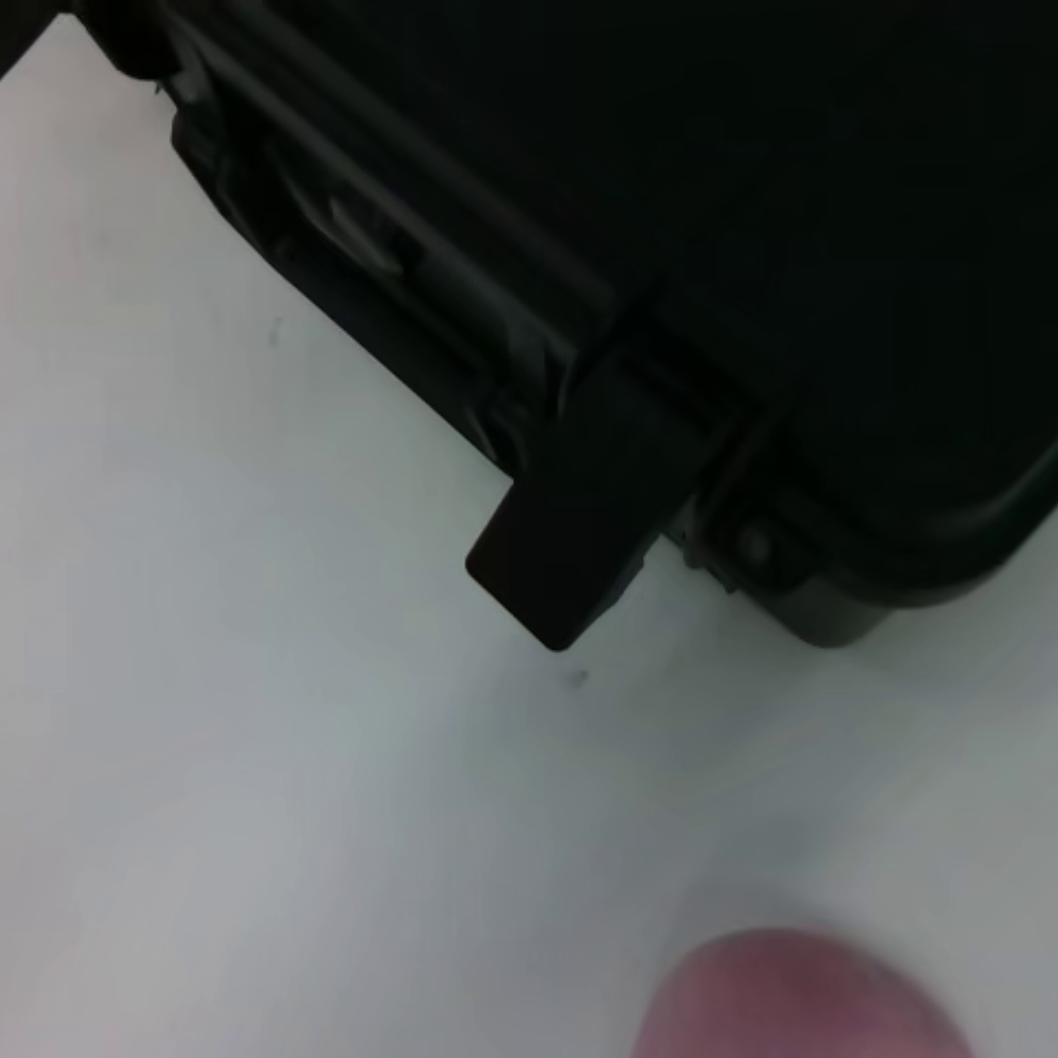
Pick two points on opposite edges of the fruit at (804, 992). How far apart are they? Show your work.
True size ≈ 5.5 cm
Opposite edges: (655, 992), (924, 992)
Apparent size = 924 − 655 = 269 px
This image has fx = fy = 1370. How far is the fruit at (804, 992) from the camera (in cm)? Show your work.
Distance from the camera = focal length × true size ÷ apparent size = 1370 × 5.5 ÷ 269 = 28.0 cm
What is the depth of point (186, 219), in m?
0.37
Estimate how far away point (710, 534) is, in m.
0.23
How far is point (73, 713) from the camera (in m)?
0.34
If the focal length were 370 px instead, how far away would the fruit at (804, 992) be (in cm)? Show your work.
Distance from the camera = focal length × true size ÷ apparent size = 370 × 5.5 ÷ 269 = 7.6 cm
